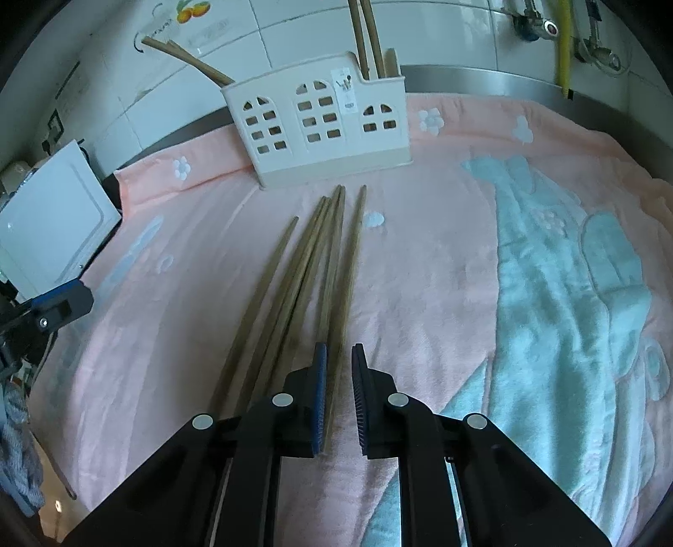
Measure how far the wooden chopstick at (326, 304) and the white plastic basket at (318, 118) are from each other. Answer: 20 cm
